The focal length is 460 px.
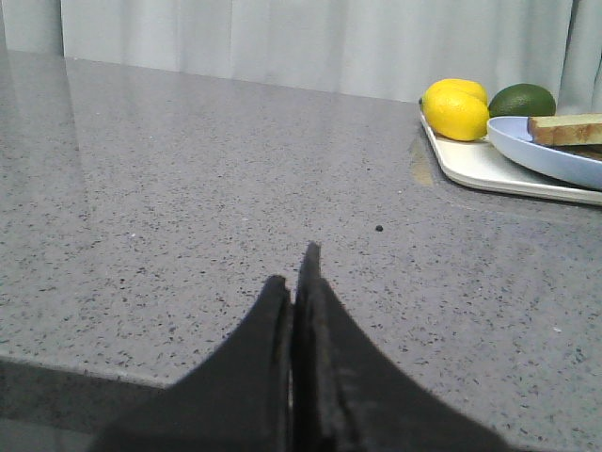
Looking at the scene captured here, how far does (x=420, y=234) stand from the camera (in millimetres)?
332

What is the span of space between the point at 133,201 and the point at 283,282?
0.251m

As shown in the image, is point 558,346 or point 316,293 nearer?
point 316,293

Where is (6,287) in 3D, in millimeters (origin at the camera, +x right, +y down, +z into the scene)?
(-151, 42, 238)

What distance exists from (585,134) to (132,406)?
0.432m

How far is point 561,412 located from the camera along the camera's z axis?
0.648ft

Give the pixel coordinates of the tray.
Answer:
(475, 169)

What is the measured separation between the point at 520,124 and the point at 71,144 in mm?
476

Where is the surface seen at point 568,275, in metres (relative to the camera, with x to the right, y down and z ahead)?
(0.173, 0.045, 0.301)

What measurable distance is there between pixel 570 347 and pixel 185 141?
0.371m

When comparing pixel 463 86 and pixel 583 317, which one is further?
pixel 463 86

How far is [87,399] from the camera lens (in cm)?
19.5

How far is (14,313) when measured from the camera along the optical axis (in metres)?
0.222

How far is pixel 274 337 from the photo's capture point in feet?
0.285

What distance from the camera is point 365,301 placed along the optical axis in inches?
10.03

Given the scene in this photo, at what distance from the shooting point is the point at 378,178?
0.425 meters

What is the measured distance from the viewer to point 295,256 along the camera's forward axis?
0.290 metres

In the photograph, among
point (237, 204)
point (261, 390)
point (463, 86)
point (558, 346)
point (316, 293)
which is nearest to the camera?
point (261, 390)
